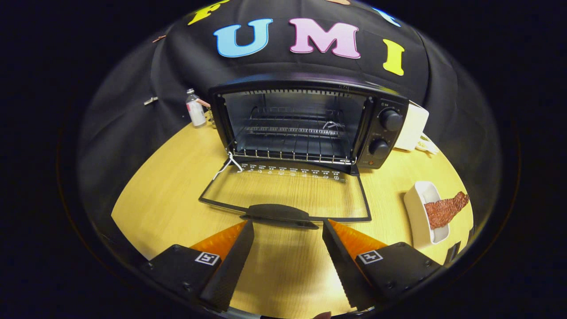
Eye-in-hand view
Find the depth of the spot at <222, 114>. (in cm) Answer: about 22.6 centimetres
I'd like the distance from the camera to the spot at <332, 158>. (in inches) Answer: about 9.5 inches
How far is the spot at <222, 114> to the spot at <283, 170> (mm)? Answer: about 174 millimetres
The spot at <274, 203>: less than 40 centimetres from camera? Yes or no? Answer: yes
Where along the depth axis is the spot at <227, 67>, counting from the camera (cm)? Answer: about 53.0 centimetres
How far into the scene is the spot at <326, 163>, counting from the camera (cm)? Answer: about 24.4 centimetres
